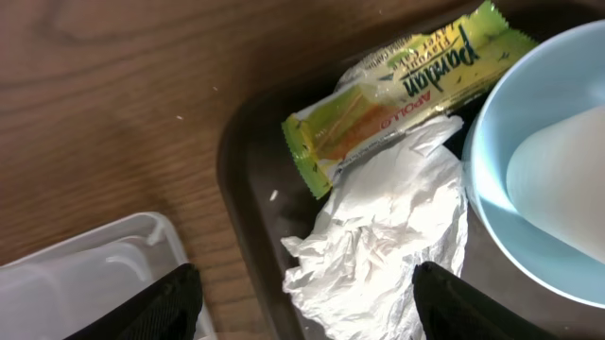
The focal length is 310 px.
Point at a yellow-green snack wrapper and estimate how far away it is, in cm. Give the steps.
Position in the image: (423, 75)
Opposite edges: (293, 158), (506, 22)
Apparent size = √((506 - 293)² + (158 - 22)²) = 253 px
Actual size ≈ 13.4 cm
Distance from the camera = focal length · actual size / apparent size = 310 · 13.4 / 253 = 16.4 cm
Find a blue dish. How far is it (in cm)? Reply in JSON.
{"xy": [517, 114], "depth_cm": 16.3}
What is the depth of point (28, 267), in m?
0.216
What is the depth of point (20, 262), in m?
0.219
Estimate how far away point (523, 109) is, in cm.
16.3
